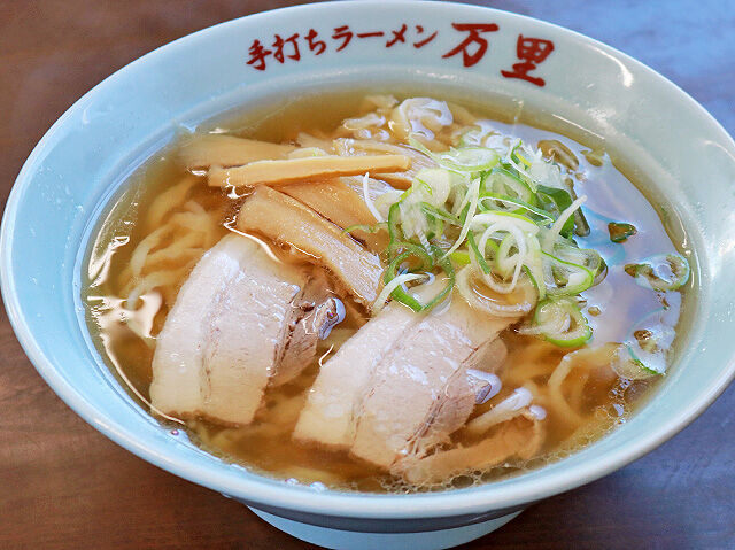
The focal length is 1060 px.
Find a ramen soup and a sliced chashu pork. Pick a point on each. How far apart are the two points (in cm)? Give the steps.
Ramen soup: pixel (383, 292), depth: about 30.6 cm
Sliced chashu pork: pixel (400, 382), depth: about 28.5 cm
Gap across the image: about 2.4 cm
Depth gap = 30.6 - 28.5 = 2.1 cm
Straight-line distance = sqrt(gap across the image^2 + depth gap^2) = sqrt(2.4^2 + 2.1^2) = 3.2 cm
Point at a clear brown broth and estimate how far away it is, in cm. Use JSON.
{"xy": [289, 400], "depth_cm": 29.5}
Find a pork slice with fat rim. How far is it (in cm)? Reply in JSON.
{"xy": [226, 333], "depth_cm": 29.4}
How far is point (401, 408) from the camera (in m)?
0.282
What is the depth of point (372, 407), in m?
0.282
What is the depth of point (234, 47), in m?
0.370
